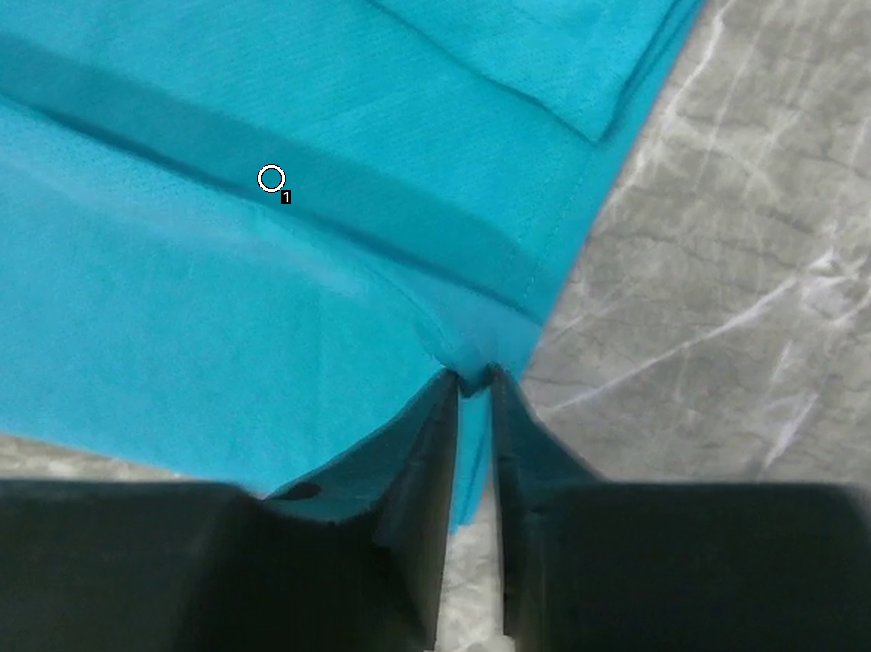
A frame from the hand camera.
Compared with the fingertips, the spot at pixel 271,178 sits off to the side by 5.6 cm left.
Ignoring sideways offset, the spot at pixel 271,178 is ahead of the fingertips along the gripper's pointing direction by 5.0 cm.
